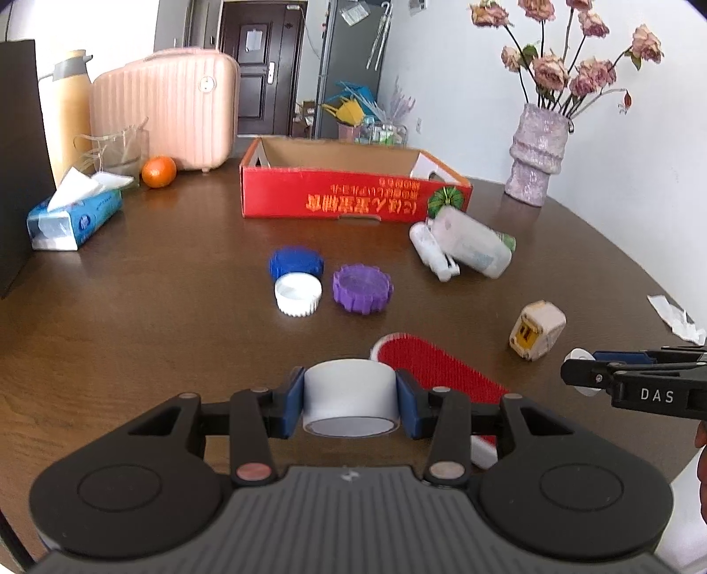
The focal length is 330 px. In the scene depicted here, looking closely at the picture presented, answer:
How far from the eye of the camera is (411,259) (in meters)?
0.387

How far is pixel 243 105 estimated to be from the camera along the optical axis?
4007 mm

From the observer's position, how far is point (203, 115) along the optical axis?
493mm

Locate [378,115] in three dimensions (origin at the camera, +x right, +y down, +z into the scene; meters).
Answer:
(0.201, -1.351, 2.224)

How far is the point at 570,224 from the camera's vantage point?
650 mm

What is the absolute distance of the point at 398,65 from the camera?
2.160m

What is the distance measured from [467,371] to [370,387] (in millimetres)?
119

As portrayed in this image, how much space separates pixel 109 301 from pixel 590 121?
3.583 ft

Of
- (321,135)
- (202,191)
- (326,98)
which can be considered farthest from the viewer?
(321,135)

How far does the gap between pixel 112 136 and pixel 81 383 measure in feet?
1.513

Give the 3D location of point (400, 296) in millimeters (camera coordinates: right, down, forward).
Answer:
(48, 2, 324)

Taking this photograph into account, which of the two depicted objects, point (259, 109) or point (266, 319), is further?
point (259, 109)

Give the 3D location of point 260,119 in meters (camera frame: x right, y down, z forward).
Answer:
(-1.329, -2.542, 4.188)

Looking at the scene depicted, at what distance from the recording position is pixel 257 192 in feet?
1.319

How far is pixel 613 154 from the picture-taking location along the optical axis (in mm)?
590

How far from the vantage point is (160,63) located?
1.332 feet

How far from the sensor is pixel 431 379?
8.13 inches

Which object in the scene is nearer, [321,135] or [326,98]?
[326,98]

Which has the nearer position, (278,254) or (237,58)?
(278,254)

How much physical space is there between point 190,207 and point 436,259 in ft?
1.158

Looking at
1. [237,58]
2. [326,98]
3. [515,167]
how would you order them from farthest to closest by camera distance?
[237,58] → [326,98] → [515,167]

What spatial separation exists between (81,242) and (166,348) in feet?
0.827

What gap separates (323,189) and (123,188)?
0.382 metres
